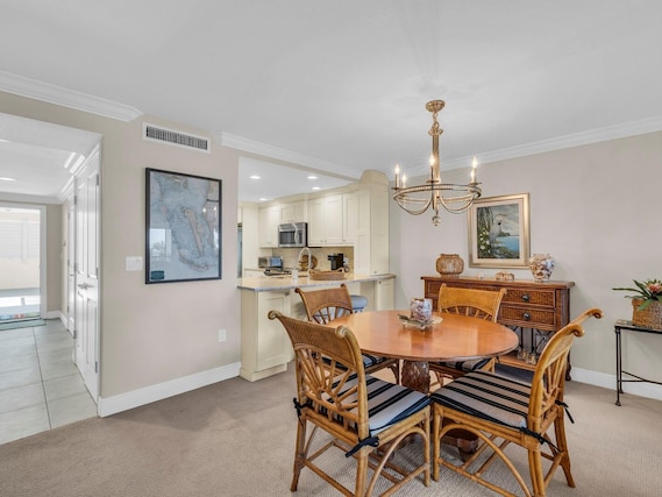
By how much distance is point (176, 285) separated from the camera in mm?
3032

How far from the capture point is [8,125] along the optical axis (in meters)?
2.48

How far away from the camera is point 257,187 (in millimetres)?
5321

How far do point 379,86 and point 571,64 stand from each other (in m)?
1.17

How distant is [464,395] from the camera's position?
5.53 ft

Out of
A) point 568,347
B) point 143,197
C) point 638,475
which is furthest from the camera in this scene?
point 143,197

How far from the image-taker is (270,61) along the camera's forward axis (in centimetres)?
201

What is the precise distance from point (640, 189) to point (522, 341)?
182 centimetres

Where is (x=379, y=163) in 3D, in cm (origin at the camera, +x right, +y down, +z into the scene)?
(64, -110, 429)

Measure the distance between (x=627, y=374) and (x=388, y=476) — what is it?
249 centimetres

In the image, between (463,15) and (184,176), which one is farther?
(184,176)

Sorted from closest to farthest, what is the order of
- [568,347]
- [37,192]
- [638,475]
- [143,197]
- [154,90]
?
1. [568,347]
2. [638,475]
3. [154,90]
4. [143,197]
5. [37,192]

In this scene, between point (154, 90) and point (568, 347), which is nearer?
point (568, 347)

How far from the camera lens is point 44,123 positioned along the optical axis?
2.47 metres

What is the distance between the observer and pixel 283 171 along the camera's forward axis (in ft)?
13.7

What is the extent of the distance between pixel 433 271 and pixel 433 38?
298 centimetres

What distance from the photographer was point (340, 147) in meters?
3.64

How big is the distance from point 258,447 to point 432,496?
110cm

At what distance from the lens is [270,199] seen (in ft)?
21.6

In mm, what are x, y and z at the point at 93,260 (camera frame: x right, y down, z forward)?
(-2020, 99, 2947)

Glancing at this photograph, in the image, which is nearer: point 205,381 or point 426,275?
point 205,381

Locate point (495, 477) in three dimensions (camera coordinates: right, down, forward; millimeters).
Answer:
(917, 1277, 1810)

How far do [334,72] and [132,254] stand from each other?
83.9 inches
